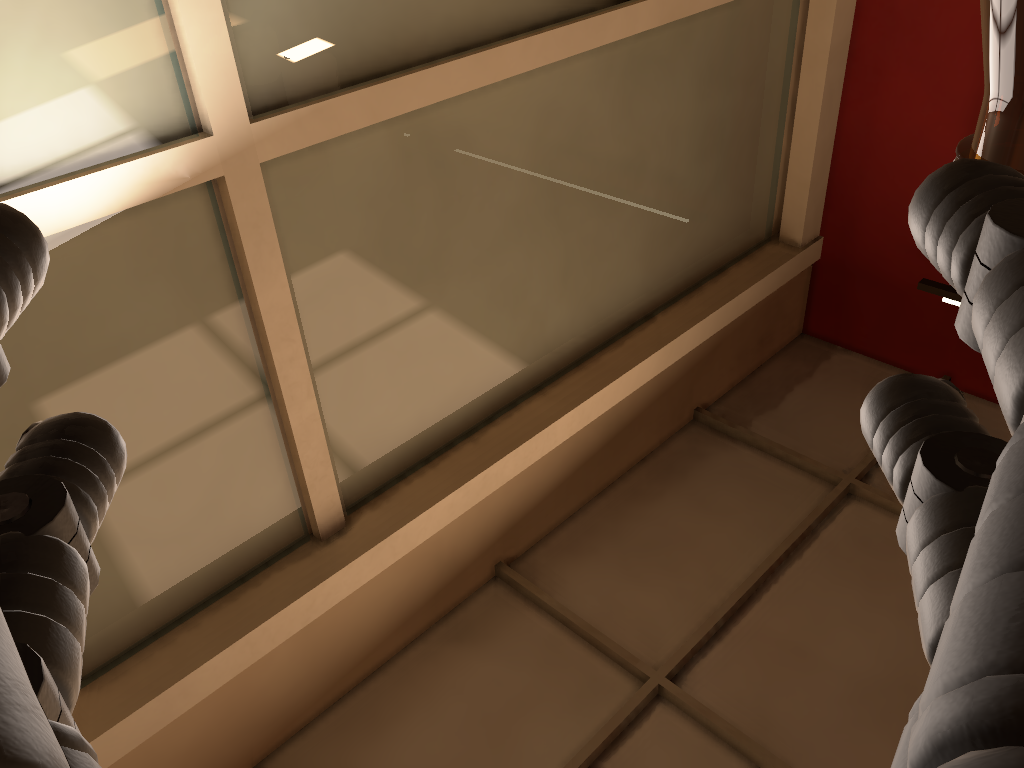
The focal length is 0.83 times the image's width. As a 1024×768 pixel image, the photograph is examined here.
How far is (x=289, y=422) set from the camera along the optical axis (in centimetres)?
204.3

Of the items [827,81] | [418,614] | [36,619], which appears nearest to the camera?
[36,619]

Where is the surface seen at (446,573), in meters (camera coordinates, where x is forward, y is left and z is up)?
(2.819, 0.217, -0.627)

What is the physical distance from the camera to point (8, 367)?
11.1 cm

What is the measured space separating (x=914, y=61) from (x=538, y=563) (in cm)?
238.9

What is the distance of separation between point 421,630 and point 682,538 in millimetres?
1003

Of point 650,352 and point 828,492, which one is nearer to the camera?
point 650,352

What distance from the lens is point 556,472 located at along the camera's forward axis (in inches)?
120.94

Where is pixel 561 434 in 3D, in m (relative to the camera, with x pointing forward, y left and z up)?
(2.687, -0.156, -0.159)

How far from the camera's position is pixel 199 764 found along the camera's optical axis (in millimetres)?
2326

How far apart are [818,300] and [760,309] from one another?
1.519 ft

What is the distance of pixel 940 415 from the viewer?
13.2 cm

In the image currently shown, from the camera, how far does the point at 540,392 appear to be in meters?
2.77

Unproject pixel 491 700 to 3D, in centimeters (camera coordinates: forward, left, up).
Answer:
(262.2, 6.3, -97.3)

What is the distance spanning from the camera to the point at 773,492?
129.76 inches

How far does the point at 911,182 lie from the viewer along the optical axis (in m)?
3.49

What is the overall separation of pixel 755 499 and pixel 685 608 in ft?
2.04

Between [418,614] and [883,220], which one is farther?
[883,220]

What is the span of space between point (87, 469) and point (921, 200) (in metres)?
0.13

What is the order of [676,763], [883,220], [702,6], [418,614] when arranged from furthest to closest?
[883,220], [418,614], [702,6], [676,763]

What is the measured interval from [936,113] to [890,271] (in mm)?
702

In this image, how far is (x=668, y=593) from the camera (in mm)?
2921

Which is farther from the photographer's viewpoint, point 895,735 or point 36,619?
point 895,735
